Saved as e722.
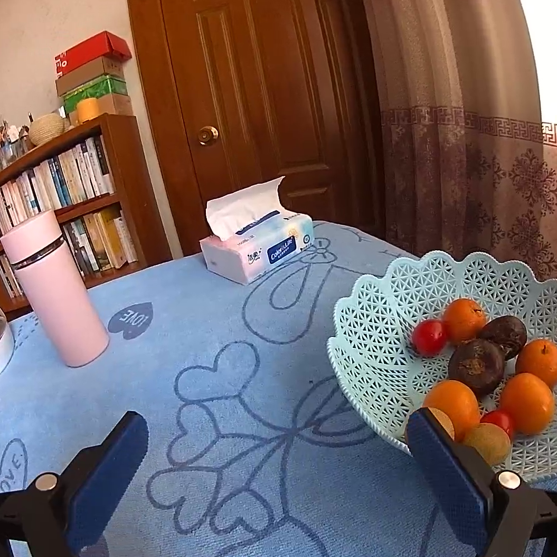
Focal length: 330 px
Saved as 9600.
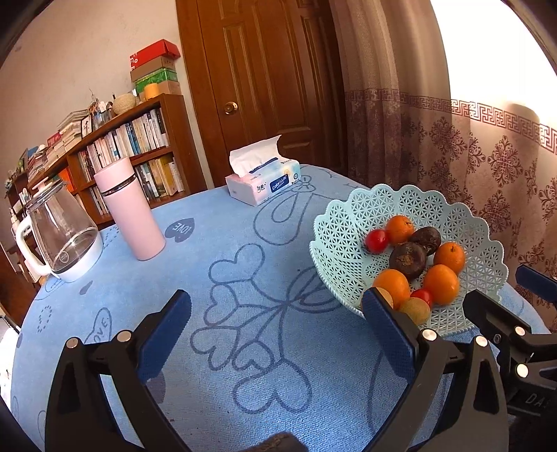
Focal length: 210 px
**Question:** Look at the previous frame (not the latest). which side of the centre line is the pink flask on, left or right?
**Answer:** Left

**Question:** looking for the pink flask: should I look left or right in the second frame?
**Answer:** Left

